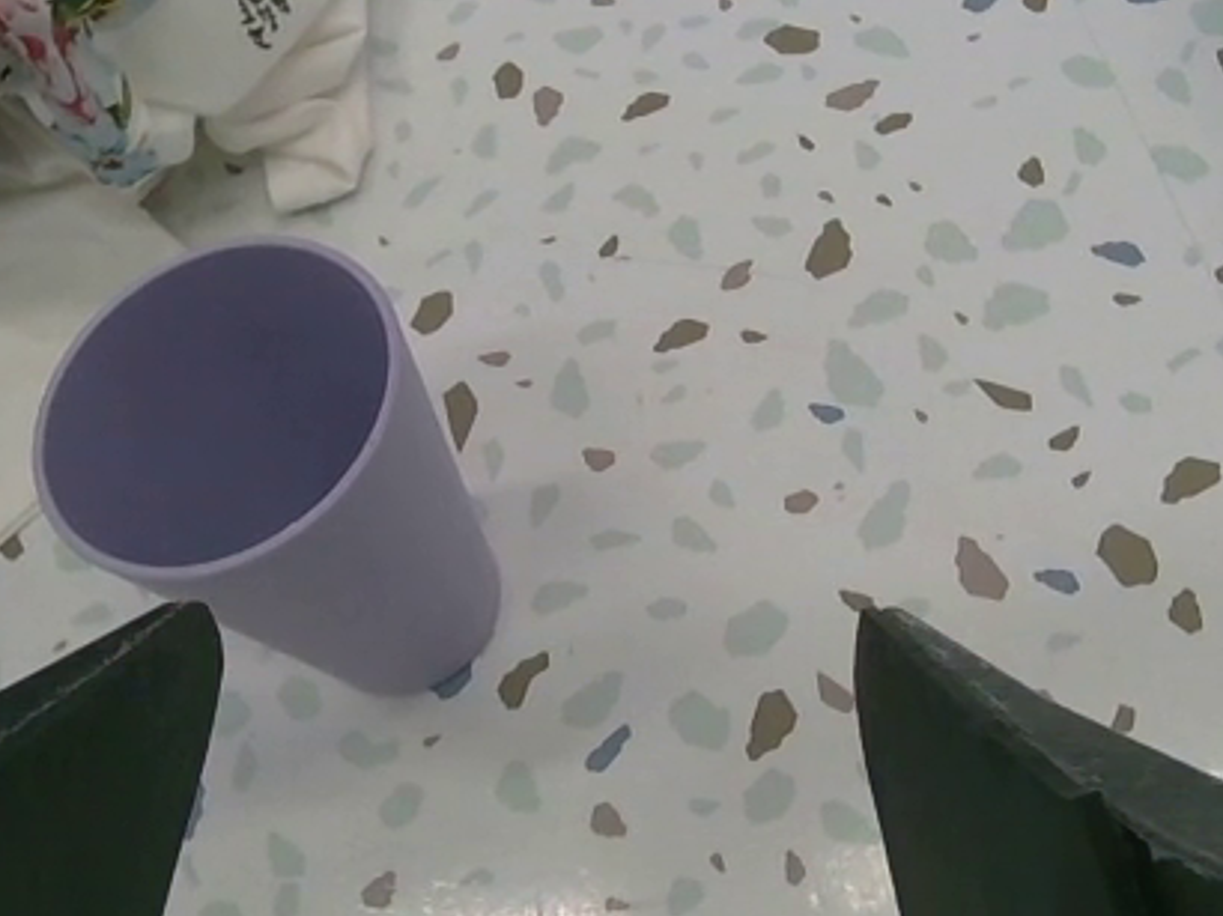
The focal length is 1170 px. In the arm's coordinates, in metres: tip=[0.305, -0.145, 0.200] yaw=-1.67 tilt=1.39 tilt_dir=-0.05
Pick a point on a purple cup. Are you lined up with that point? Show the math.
Purple cup: at (243, 455)
Spot straight below the gripper: (715, 901)
Offset right in the image ≈ -0.114 m
Offset up in the image ≈ 0.107 m
Image right, in the arm's axes = (cos(yaw), sin(yaw)) = (cos(-1.67), sin(-1.67)) = (-0.099, -0.995)
Image up, in the arm's axes = (-sin(yaw), cos(yaw)) = (0.995, -0.099)
Move = offset right · image right + offset up · image up = -0.114 · (-0.099, -0.995) + 0.107 · (0.995, -0.099) = (0.118, 0.103) m
Target = tip + move = (0.305, -0.145) + (0.118, 0.103) = (0.423, -0.042) m
Distance to move = √(0.118² + 0.103²) = 0.157 m
Lined up (within 0.02 m)? 0.157 ≥ 0.02, so no
